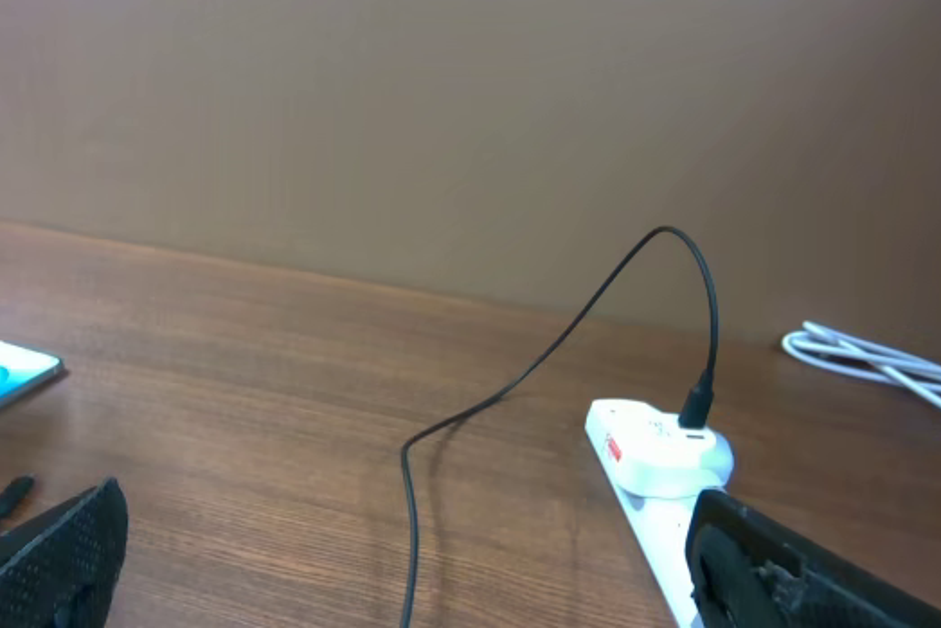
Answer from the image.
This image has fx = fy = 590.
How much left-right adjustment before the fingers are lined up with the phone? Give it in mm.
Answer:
286 mm left
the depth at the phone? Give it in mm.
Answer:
403 mm
